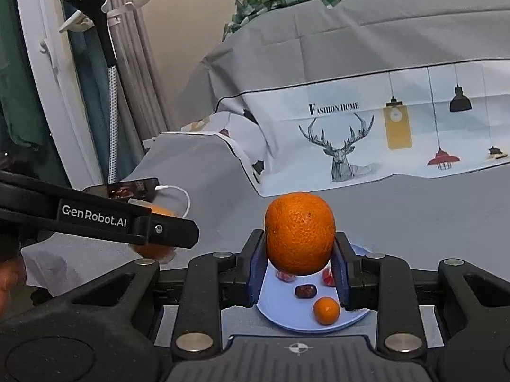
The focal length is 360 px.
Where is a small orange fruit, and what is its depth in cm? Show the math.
Pixel: (299, 220)
Edge pixels: (299, 192), (299, 275)
Apparent size = 275 - 192 = 83 px
Real size ≈ 3.2 cm
Depth = focal length × real size / apparent size = 360 × 3.2 / 83 = 13.9 cm
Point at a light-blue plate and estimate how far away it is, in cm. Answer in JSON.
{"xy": [291, 312], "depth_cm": 47.4}
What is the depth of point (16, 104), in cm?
121.7
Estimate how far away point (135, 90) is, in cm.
104.4
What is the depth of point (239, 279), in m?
0.096
